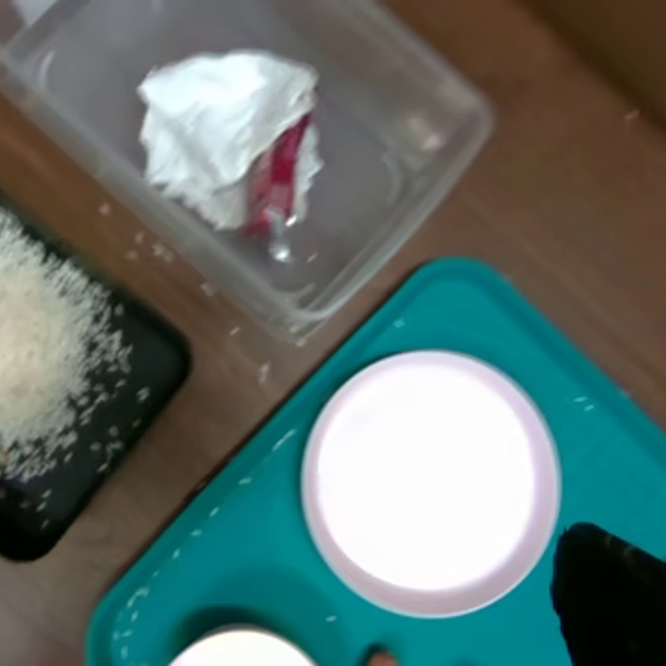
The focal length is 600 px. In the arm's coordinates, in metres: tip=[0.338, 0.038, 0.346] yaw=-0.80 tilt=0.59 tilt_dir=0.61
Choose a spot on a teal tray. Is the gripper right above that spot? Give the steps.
Teal tray: at (234, 570)
Where the gripper would land: (216, 440)
Error right in the image ≈ 0.013 m
Error up in the image ≈ -0.092 m
Image right, in the arm's axes = (cos(yaw), sin(yaw)) = (cos(-0.80), sin(-0.80)) = (0.697, -0.717)
Image up, in the arm's axes = (-sin(yaw), cos(yaw)) = (0.717, 0.697)
Move = error right × image right + error up × image up = 0.013 × (0.697, -0.717) + (-0.092) × (0.717, 0.697) = (-0.057, -0.073) m
Target = tip + move = (0.338, 0.038) + (-0.057, -0.073) = (0.281, -0.035) m
Distance to move = √((-0.057)² + (-0.073)²) = 0.093 m
Lined up (within 0.02 m)? 0.093 ≥ 0.02, so no
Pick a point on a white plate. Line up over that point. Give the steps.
White plate: at (430, 470)
Where the gripper would land: (216, 440)
Error right in the image ≈ 0.158 m
Error up in the image ≈ -0.022 m
Image right, in the arm's axes = (cos(yaw), sin(yaw)) = (cos(-0.80), sin(-0.80)) = (0.697, -0.717)
Image up, in the arm's axes = (-sin(yaw), cos(yaw)) = (0.717, 0.697)
Move = error right × image right + error up × image up = 0.158 × (0.697, -0.717) + (-0.022) × (0.717, 0.697) = (0.094, -0.129) m
Target = tip + move = (0.338, 0.038) + (0.094, -0.129) = (0.432, -0.091) m
Distance to move = √(0.094² + (-0.129)²) = 0.160 m
Lined up to begin with (within 0.02 m)? 0.160 ≥ 0.02, so no
